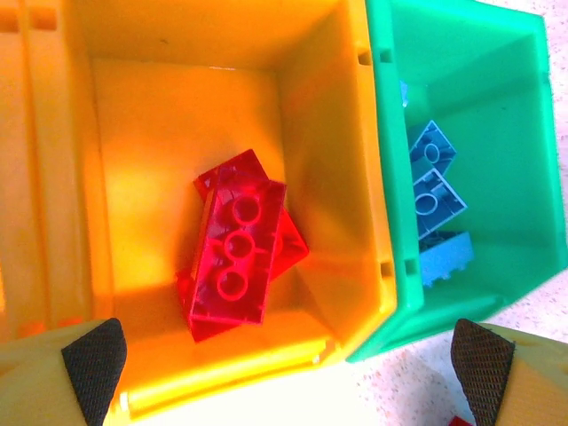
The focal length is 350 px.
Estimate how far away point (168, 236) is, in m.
0.18
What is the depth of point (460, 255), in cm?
21.8
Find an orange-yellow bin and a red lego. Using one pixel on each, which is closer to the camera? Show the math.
Orange-yellow bin: at (129, 97), depth ≈ 17.6 cm
Red lego: at (232, 266), depth ≈ 14.4 cm
Depths: 14.4 < 17.6
Answer: red lego
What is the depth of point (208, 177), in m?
0.18
